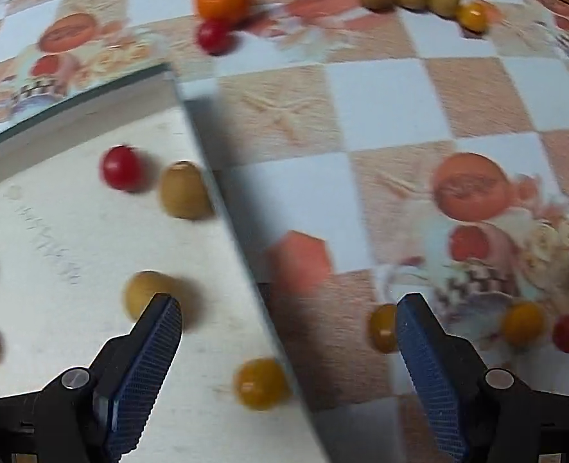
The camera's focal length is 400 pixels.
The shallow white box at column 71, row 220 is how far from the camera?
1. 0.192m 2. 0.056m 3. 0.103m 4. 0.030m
1.

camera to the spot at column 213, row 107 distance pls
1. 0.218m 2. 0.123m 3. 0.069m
1.

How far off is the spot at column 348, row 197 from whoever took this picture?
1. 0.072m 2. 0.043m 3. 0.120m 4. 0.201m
4.

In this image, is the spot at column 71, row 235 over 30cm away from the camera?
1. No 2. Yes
1.

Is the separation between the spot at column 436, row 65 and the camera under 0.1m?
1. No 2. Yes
1.

